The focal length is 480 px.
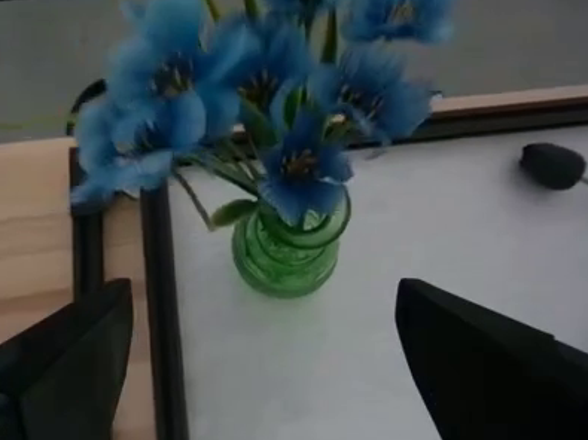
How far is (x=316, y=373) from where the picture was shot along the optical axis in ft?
1.217

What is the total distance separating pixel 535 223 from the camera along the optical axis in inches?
16.95

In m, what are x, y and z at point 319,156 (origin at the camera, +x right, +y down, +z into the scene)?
(0.010, -0.027, 0.208)

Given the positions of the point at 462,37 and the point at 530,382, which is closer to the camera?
the point at 530,382

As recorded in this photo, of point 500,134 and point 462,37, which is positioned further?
point 462,37

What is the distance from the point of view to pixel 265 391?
0.362m

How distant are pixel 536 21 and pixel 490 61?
0.221m

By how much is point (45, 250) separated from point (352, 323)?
0.248m

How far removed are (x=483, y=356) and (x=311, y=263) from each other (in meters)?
0.230

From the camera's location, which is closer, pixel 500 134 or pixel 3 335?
pixel 3 335

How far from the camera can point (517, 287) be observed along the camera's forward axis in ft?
1.351

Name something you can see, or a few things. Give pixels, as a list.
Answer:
- green glass vase (289, 246)

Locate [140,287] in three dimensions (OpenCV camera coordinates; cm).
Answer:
(-11.9, 5.2, 36.0)

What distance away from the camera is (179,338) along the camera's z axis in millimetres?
364

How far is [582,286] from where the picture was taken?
419mm

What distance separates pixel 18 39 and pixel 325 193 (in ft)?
4.938

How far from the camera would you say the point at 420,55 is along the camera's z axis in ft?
4.934

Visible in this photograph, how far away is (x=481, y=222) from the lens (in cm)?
42.5
